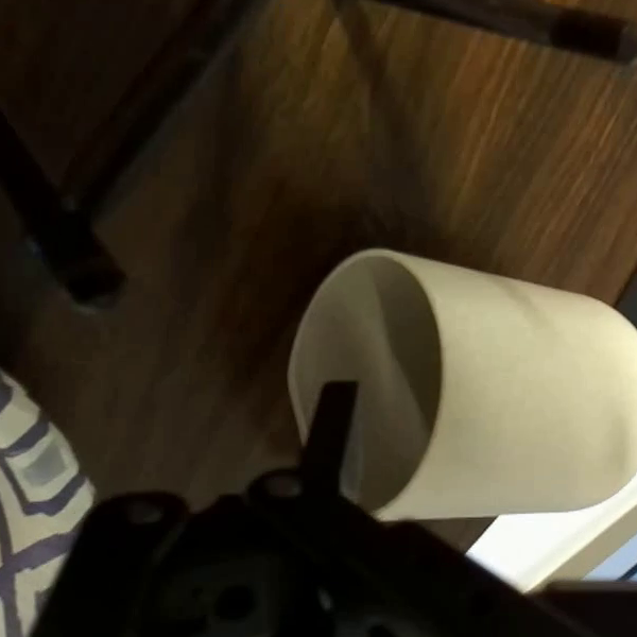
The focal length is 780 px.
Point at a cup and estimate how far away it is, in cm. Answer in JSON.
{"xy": [497, 364], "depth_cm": 21.6}
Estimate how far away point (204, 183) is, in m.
0.219
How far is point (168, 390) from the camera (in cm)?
23.9
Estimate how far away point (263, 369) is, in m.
0.255
